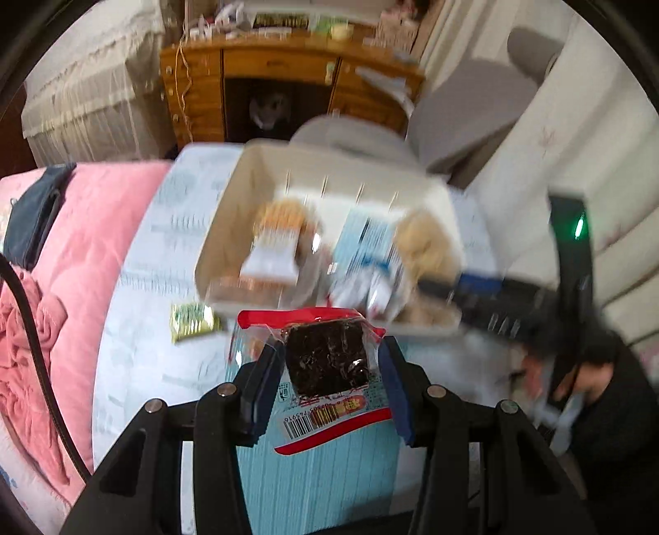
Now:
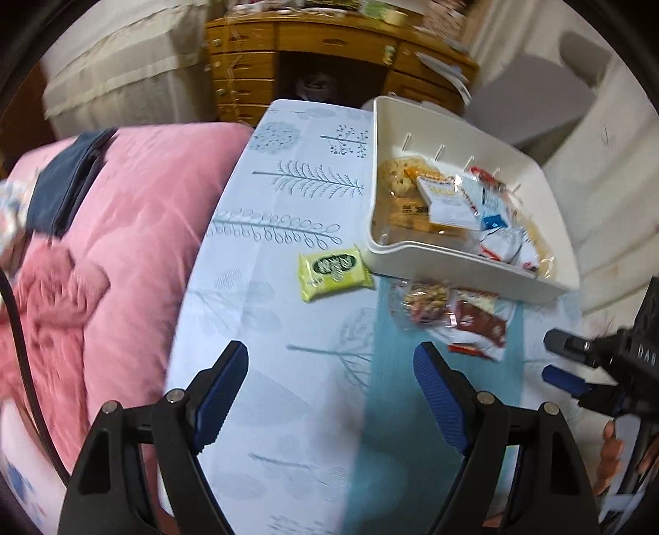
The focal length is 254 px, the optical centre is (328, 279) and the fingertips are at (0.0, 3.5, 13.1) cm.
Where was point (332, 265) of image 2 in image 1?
[189, 315]
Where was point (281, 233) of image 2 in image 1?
[162, 285]
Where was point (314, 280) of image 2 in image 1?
[176, 326]
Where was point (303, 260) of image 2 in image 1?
[172, 309]
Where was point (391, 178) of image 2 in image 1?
[254, 228]
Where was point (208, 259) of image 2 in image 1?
[116, 306]
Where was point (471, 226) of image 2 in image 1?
[285, 279]
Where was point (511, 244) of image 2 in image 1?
[354, 289]
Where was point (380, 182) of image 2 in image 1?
[245, 232]
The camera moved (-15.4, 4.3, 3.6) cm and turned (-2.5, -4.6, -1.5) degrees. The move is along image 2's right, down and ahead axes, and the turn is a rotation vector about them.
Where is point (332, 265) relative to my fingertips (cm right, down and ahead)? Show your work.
In image 1: (189, 315)
Lens distortion: too large to triangulate
Depth: about 25.9 cm
Right of the camera = (x - centre x) * depth / focal length = (332 - 328) * 25.9 / 254 = 0.4 cm
Down from the camera = (y - centre y) * depth / focal length = (265 - 279) * 25.9 / 254 = -1.4 cm
From the fingertips = (right, down, depth) - fingertips = (0.4, -1.4, 25.9) - (0.0, 3.5, 13.1) = (0.4, -4.9, 12.8) cm
Between the fingers? no
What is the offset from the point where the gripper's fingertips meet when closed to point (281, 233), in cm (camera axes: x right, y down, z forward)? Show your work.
In image 1: (162, 285)
Lens distortion: too large to triangulate
Depth: about 28.5 cm
Right of the camera: about -5.5 cm
Down from the camera: about -5.3 cm
From the fingertips = (right, down, depth) - fingertips = (-5.5, -5.3, 28.5) - (0.0, 3.5, 13.1) = (-5.5, -8.8, 15.4) cm
Between the fingers? no
